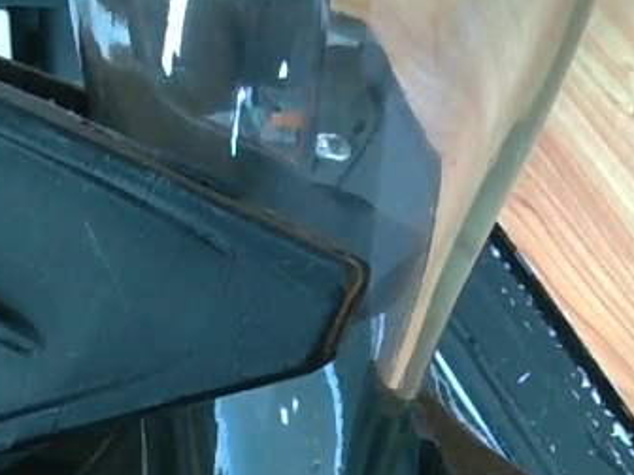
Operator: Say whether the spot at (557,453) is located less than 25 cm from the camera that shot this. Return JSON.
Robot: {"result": false}
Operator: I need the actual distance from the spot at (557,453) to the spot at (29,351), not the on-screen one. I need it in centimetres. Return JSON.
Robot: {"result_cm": 32.4}
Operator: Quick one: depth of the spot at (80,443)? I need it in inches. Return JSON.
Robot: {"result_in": 3.9}
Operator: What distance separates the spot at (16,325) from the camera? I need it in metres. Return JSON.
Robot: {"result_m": 0.092}
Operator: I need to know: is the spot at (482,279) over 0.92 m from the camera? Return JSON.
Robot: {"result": false}
